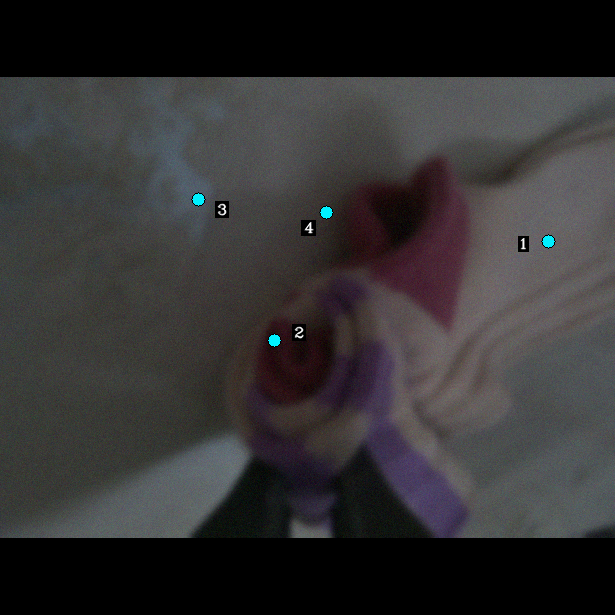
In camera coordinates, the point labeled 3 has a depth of 8.2 centimeters.
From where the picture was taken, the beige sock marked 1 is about 13.7 centimeters away.
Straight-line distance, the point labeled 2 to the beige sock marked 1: 11.6 centimeters.
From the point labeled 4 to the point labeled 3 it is 3.4 centimeters.
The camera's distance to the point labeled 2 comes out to 8.2 centimeters.
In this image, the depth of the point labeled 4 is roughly 10.0 centimeters.
